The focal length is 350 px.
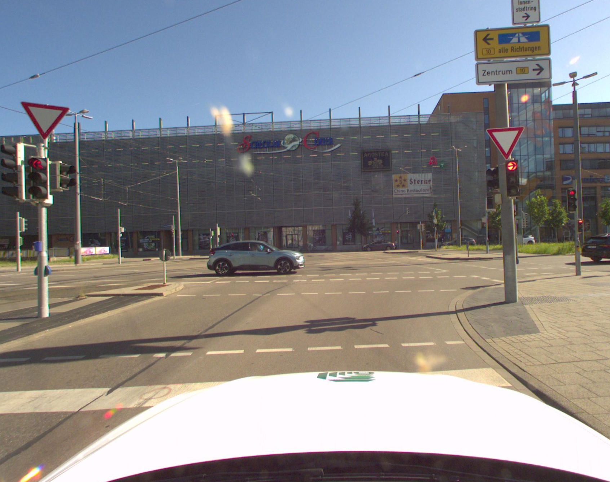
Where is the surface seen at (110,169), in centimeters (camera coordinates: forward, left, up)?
(6945, 3572, 1319)

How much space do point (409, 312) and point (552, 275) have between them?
846cm

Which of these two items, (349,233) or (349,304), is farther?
(349,233)

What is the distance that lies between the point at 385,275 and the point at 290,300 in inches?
246

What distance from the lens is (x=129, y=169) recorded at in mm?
69407

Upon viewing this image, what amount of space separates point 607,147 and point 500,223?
1291 inches

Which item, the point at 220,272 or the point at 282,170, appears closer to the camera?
the point at 220,272

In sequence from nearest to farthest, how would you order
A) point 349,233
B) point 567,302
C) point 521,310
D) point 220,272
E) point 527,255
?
point 521,310, point 567,302, point 220,272, point 527,255, point 349,233

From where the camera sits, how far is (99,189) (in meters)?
84.5

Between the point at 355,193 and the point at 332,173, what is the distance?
5391mm

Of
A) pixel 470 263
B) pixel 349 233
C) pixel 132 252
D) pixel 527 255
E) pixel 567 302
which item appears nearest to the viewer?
pixel 567 302

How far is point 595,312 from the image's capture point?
19.1 ft

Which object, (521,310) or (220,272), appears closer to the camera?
(521,310)

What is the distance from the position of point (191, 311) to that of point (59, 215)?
76.8 m

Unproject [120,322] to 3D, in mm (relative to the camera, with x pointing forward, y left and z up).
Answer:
(7090, 3475, -1521)

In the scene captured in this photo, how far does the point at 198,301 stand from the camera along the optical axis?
9.20 metres

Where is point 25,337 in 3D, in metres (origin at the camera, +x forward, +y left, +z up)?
(6.13, 4.43, -1.52)

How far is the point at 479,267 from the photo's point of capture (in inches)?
634

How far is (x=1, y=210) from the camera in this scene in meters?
74.0

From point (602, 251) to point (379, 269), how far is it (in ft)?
35.9

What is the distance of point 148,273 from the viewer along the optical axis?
19.3 metres

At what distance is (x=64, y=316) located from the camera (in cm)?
770

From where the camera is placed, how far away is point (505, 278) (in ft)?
39.2
